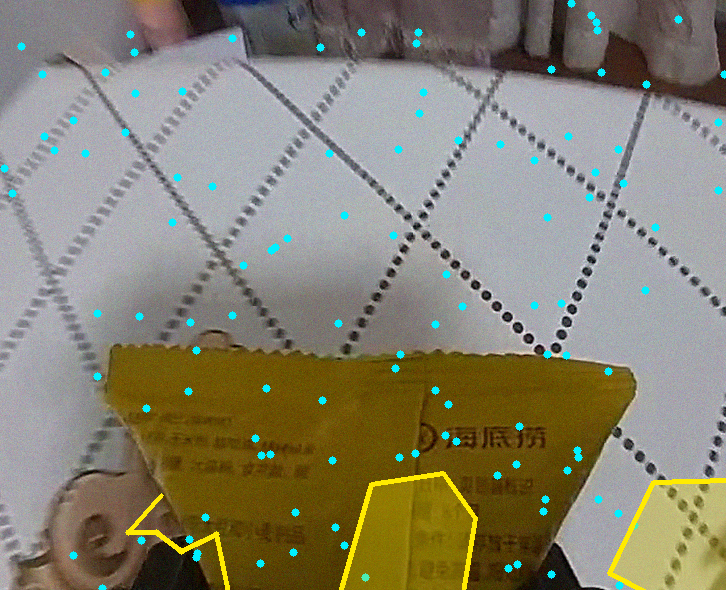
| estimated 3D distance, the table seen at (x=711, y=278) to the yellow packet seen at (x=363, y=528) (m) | 0.151 |
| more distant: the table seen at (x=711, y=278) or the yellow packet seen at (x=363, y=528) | table |
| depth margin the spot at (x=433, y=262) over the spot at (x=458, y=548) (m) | 0.112 |
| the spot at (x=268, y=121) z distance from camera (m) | 0.230 |
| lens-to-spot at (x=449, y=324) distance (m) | 0.184 |
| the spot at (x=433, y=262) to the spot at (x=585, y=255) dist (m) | 0.047 |
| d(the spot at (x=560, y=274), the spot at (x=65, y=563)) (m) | 0.173 |
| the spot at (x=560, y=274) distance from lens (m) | 0.187 |
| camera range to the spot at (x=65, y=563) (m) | 0.163 |
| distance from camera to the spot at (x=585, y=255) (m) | 0.189 |
